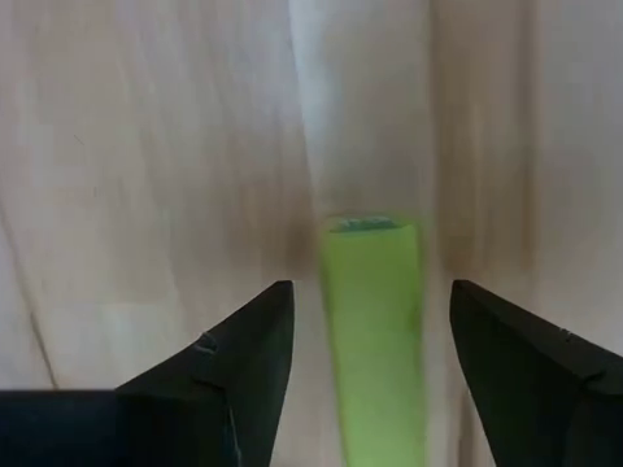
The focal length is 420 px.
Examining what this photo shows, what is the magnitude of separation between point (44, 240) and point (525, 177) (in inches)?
5.41

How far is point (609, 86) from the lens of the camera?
0.311 ft

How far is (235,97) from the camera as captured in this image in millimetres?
109

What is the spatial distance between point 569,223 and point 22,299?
0.163 m

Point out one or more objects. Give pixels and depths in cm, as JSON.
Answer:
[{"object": "yellow-green block", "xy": [371, 323], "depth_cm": 10.8}]

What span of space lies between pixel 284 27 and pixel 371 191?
0.046m

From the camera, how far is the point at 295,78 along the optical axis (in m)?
0.105

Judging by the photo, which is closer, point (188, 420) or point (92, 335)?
point (188, 420)

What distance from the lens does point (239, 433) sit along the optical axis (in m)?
0.064

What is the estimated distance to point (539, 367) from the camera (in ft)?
0.221

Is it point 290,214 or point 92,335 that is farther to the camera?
point 92,335

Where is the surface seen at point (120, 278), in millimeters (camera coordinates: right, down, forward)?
(-57, 13, 131)

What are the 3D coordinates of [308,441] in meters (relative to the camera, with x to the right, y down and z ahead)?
(-0.001, 0.069, 0.141)

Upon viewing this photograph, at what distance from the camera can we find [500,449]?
0.081 meters

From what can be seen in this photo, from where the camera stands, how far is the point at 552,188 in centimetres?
10.4

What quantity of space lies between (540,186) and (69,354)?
6.00 inches

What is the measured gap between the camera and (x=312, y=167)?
112mm

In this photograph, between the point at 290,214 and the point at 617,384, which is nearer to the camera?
the point at 617,384
